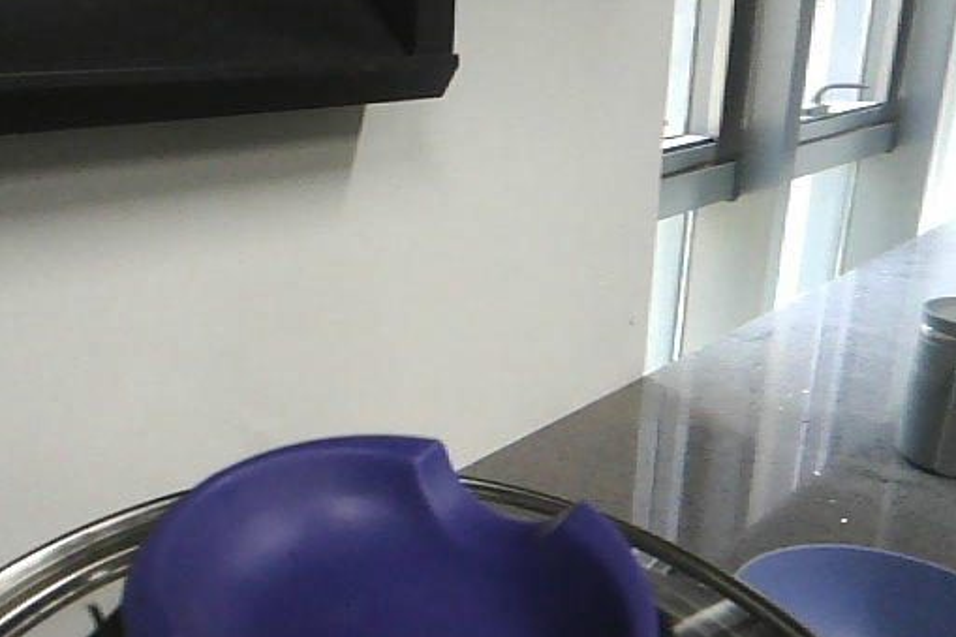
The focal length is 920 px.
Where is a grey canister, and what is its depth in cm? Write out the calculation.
Position in the image: (945, 418)
Edge pixels: (943, 297), (943, 474)
Size in pixels = 474 - 297 = 177 px
Actual size ≈ 13.9 cm
Depth = focal length · actual size / size in pixels = 920 · 13.9 / 177 = 72.2 cm
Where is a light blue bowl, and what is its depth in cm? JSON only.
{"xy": [904, 619], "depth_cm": 49.8}
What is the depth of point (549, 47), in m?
0.664
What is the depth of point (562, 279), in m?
0.759
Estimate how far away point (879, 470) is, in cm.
73.0
